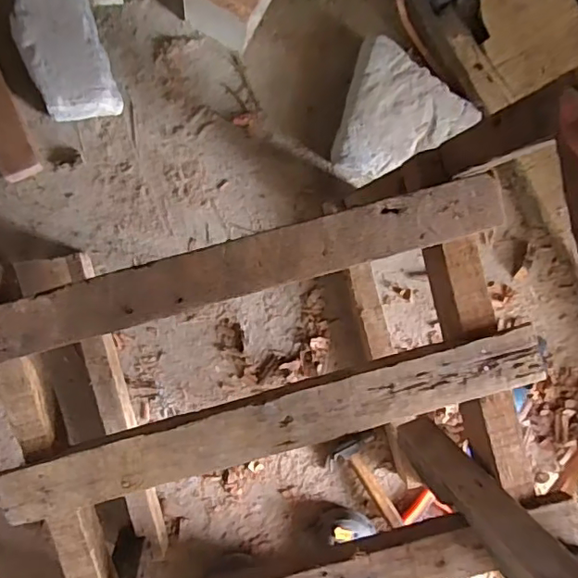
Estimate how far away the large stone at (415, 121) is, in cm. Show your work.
Opposite edges: (428, 69), (339, 179)
True size ~ 21.9 cm
Size in pixels = sqrt((428 - 339)**2 + (179 - 69)**2) = 141 px
Focal length ~ 540 px
Depth = focal length * true size / size in pixels = 540 * 21.9 / 141 = 83.9 cm
